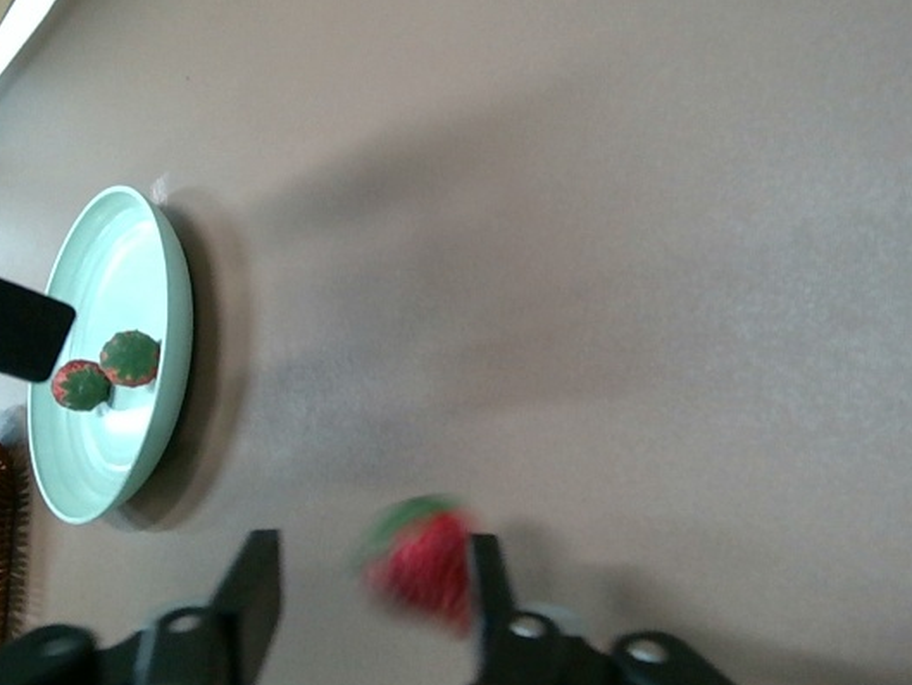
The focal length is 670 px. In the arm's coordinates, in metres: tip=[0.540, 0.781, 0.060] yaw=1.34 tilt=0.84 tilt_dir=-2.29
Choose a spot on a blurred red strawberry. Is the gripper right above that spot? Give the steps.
Blurred red strawberry: pixel (424, 563)
Spot straight below the gripper: (414, 565)
Gap right in the image ≈ 0.003 m
Gap up in the image ≈ 0.001 m
Image right, in the arm's axes = (cos(yaw), sin(yaw)) = (cos(1.34), sin(1.34)) = (0.229, 0.973)
Image up, in the arm's axes = (-sin(yaw), cos(yaw)) = (-0.973, 0.229)
Move = gap right · image right + gap up · image up = 0.003 · (0.229, 0.973) + 0.001 · (-0.973, 0.229) = (0.000, 0.003) m
Target = tip + move = (0.540, 0.781) + (0.000, 0.003) = (0.540, 0.784) m
Length of the move = √(0.000² + 0.003²) = 0.003 m
Lined up (within 0.02 m)? 0.003 < 0.02, so yes
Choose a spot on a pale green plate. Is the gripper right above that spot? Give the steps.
Pale green plate: pixel (106, 263)
Spot straight below the gripper: (414, 565)
Gap right in the image ≈ -0.309 m
Gap up in the image ≈ 0.169 m
Image right, in the arm's axes = (cos(yaw), sin(yaw)) = (cos(1.34), sin(1.34)) = (0.229, 0.973)
Image up, in the arm's axes = (-sin(yaw), cos(yaw)) = (-0.973, 0.229)
Move = gap right · image right + gap up · image up = -0.309 · (0.229, 0.973) + 0.169 · (-0.973, 0.229) = (-0.235, -0.262) m
Target = tip + move = (0.540, 0.781) + (-0.235, -0.262) = (0.305, 0.519) m
Length of the move = √((-0.235)² + (-0.262)²) = 0.352 m
Lined up (within 0.02 m)? 0.352 ≥ 0.02, so no
